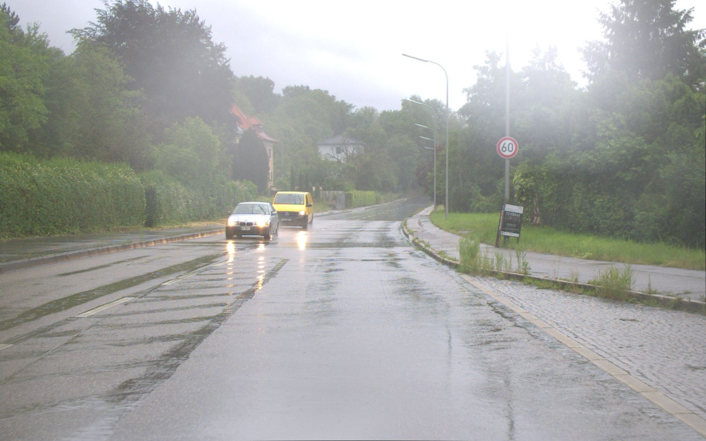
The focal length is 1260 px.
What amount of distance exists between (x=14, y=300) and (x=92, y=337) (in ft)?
14.3

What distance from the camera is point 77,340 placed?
12.9m

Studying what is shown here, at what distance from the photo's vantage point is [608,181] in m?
38.5

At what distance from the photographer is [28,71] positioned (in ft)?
142

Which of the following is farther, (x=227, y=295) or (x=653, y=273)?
(x=653, y=273)

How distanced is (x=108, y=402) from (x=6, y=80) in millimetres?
41164

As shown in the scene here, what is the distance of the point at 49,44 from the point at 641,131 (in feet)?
80.6

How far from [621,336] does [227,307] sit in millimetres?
5419

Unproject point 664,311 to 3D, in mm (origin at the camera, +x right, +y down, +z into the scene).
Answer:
(4377, 1324, 17580)

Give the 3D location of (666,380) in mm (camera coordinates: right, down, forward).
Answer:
(2610, 1347, 10403)

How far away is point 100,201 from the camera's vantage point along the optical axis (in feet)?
147

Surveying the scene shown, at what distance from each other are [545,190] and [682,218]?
16806 millimetres

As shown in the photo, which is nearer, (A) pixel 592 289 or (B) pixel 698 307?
(B) pixel 698 307

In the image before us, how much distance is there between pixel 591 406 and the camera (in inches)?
361

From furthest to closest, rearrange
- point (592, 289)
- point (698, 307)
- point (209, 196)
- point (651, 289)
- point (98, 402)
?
point (209, 196) > point (592, 289) > point (651, 289) > point (698, 307) > point (98, 402)

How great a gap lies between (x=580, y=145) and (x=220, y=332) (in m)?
30.6

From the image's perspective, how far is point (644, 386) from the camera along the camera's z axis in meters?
10.1

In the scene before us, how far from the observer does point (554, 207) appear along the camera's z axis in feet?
152

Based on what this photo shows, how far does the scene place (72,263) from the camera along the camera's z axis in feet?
85.0

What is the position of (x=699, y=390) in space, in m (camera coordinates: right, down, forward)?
(2.73, 1.36, 9.87)

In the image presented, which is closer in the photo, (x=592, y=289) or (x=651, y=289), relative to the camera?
(x=651, y=289)

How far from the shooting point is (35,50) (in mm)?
42103

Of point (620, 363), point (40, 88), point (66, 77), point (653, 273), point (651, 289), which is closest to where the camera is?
point (620, 363)
